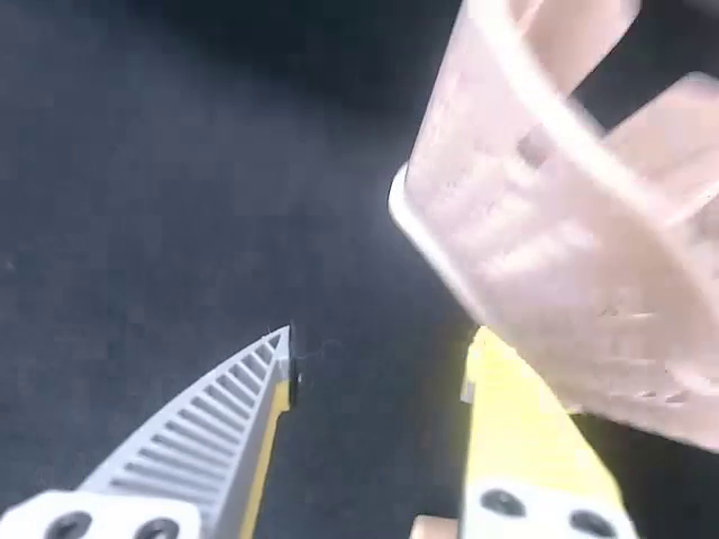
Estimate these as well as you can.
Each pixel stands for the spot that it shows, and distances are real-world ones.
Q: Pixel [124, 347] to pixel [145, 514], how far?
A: 18.6 centimetres
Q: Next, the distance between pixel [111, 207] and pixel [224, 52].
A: 9.2 centimetres
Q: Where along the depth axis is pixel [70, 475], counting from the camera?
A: 23.4 centimetres
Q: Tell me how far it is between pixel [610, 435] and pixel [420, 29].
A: 21.1 centimetres
